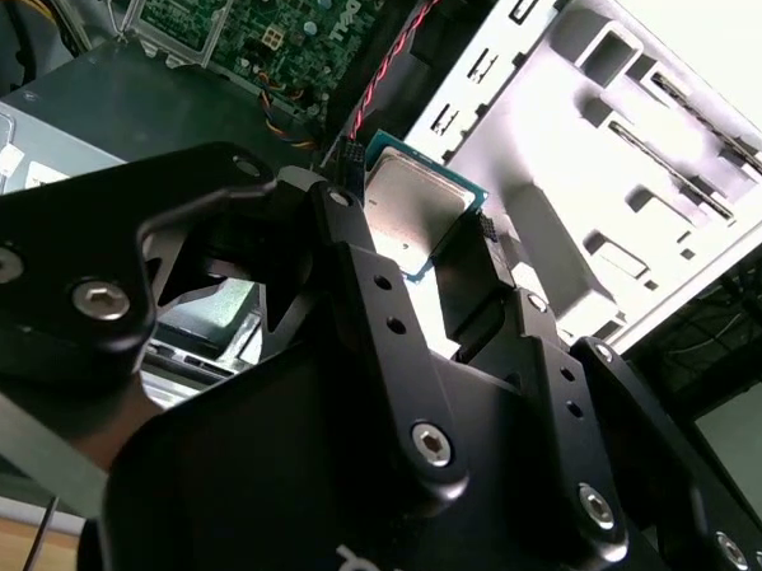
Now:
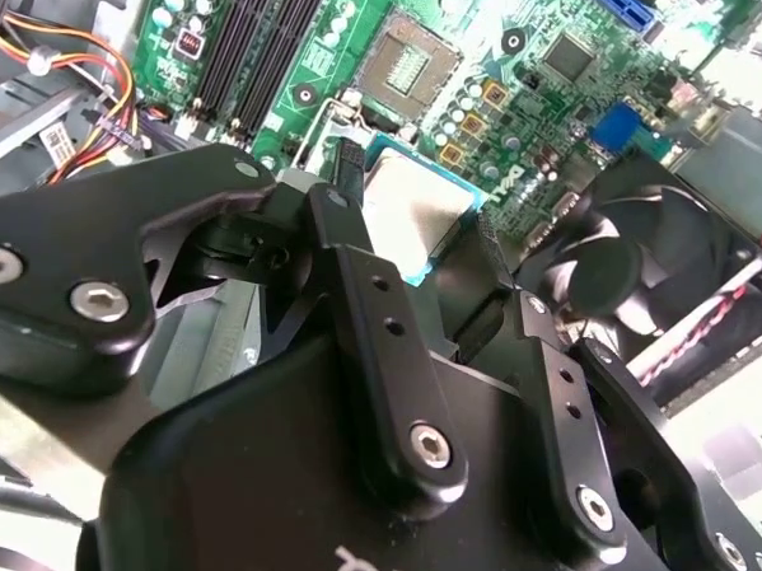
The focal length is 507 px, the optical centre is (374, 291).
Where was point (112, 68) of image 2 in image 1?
out of view
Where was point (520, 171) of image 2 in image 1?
[356, 3]
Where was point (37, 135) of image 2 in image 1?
out of view
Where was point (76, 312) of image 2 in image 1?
on the gripper
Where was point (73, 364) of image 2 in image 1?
on the gripper
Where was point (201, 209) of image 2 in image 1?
on the gripper
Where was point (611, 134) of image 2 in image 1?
out of view
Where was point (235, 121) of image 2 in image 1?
out of view
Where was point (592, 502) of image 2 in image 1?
on the gripper
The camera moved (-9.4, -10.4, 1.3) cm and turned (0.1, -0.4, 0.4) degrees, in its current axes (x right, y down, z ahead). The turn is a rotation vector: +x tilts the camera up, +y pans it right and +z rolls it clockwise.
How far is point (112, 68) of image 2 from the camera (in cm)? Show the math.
Same point in image 1: out of view, so can't triangulate
Depth ≈ 23.2 cm
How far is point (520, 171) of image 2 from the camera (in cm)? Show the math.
Same point in image 1: (356, 3)
Lens distortion: small
Corrected for the turn = (356, 3) rotated by (-0.1, 0.4, -0.4) degrees = (358, 4)
Parallax in y = 4 − 171 = -167 px
Pixels from centre = 4 − 291 = -287 px
Depth = (focal length × move down − pixels from centre × move ahead) / parallax = (507 × (-10.4) − (-287) × 1.3) / (-167) = (-5272.8 − (-373.1)) / (-167) = -4899.7 / (-167) = 29.3 cm
